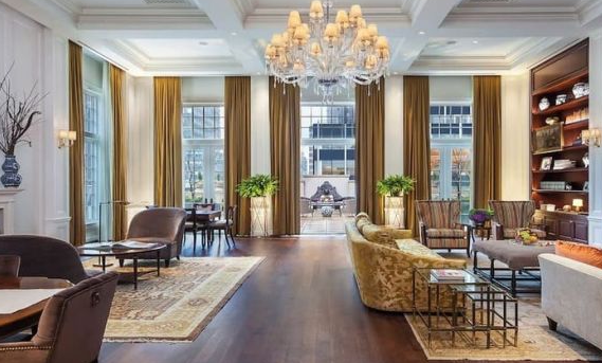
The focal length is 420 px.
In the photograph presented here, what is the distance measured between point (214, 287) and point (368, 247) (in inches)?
85.3

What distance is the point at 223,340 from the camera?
11.6ft

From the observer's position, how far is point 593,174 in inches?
263

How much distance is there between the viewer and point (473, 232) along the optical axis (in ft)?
26.1

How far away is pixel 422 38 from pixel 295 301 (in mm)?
5132

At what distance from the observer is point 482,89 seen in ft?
32.0

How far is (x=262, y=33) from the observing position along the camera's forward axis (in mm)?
7193

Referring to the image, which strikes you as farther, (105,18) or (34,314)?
(105,18)

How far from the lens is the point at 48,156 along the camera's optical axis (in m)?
6.98

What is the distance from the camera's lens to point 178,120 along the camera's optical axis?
10.4m

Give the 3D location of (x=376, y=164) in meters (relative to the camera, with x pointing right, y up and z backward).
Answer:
(1.81, 0.40, -9.99)

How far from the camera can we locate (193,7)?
6848 mm

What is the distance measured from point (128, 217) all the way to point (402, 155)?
21.6 ft

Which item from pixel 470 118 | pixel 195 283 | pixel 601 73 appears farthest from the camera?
pixel 470 118

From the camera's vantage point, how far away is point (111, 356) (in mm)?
3272

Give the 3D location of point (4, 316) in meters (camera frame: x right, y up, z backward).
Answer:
(-1.33, -0.61, -1.97)

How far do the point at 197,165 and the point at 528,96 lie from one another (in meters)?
8.06

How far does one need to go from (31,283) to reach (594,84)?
7962mm

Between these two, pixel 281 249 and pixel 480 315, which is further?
pixel 281 249

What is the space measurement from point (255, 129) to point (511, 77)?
6.22m

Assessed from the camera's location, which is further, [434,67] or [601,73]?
[434,67]

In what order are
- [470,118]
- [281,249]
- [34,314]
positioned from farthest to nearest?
[470,118]
[281,249]
[34,314]

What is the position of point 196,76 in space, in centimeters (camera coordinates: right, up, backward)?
(-253, 255, -1049)
